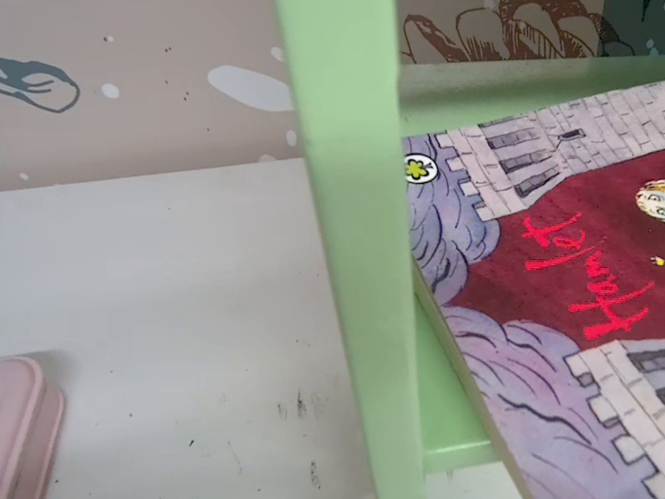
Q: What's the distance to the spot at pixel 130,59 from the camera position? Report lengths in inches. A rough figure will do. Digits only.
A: 17
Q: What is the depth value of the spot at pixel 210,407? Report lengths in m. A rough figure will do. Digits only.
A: 0.30
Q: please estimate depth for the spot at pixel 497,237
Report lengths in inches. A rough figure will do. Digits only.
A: 6
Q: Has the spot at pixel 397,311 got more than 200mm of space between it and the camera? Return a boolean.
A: False
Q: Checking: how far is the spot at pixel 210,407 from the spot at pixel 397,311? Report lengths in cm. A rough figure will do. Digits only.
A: 23
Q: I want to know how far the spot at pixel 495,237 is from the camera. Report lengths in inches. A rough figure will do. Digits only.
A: 6
